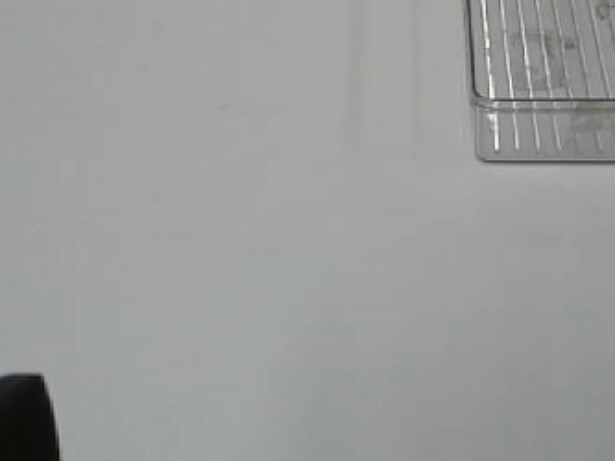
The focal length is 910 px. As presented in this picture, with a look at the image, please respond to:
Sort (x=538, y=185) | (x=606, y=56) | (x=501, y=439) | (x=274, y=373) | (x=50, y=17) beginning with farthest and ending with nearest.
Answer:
(x=50, y=17) → (x=606, y=56) → (x=538, y=185) → (x=274, y=373) → (x=501, y=439)

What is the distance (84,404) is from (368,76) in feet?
0.77

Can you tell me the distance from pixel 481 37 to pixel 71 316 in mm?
278

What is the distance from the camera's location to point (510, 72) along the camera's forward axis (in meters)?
0.51

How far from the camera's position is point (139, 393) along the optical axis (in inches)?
15.75

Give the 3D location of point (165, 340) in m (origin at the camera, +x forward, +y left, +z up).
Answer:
(0.416, 0.062, -0.048)

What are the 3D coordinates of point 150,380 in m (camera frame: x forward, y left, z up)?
(0.404, 0.066, -0.064)

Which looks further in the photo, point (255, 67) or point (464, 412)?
point (255, 67)

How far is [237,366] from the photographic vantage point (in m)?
0.41

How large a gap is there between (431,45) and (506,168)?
0.10 metres

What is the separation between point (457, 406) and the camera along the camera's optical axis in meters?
0.38

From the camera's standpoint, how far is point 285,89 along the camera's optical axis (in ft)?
1.68

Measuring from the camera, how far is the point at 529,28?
534 mm

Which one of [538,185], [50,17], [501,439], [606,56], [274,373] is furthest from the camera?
[50,17]

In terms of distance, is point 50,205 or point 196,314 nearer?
point 196,314

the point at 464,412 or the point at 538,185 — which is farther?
the point at 538,185

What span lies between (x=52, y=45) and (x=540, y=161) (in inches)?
11.35

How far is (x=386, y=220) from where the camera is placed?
1.478ft

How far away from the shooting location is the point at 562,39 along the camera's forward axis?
1.728 ft

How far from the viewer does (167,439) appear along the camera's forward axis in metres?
0.39

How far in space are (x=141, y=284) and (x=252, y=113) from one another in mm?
121

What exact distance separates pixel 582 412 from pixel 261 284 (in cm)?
15.6

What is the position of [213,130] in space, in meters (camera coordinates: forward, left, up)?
(0.496, 0.050, 0.054)
